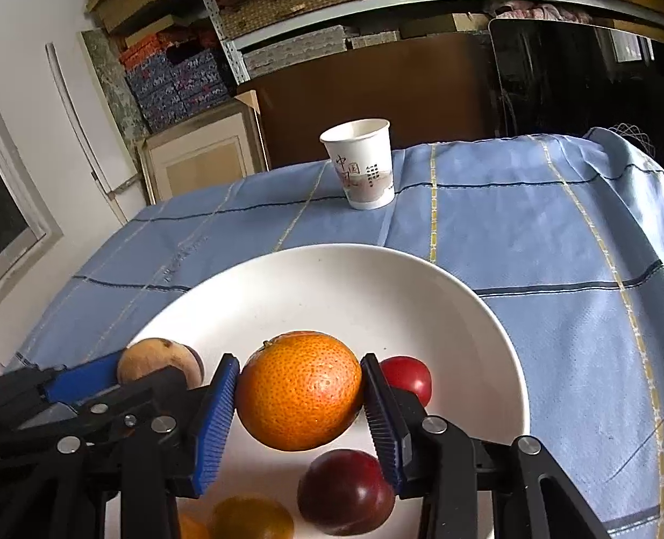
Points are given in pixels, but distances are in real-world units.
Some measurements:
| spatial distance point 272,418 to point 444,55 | 1.16 metres |
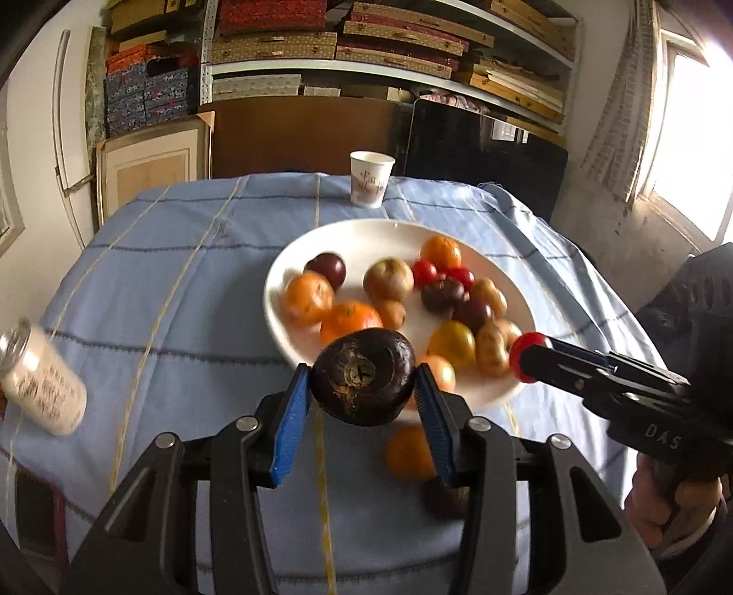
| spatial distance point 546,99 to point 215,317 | 1.79 metres |
